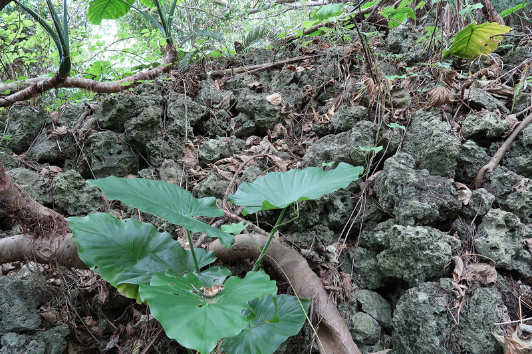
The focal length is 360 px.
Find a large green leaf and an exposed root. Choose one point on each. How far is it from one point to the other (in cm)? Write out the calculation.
Large green leaf: at (134, 252), depth ≈ 103.3 cm
Exposed root: at (300, 285), depth ≈ 112.6 cm
Gap in the image plane ≈ 50.0 cm
Depth gap = 112.6 − 103.3 = 9.3 cm
Total distance = √(gap in the image plane² + depth gap²) = √(50.0² + 9.3²) = 50.9 cm
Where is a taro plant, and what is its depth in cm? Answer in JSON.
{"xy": [189, 272], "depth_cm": 96.9}
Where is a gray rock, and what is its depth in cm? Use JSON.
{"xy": [414, 192], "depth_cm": 123.3}
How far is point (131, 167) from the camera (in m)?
1.821
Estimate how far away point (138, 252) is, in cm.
103.8
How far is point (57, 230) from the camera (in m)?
1.295
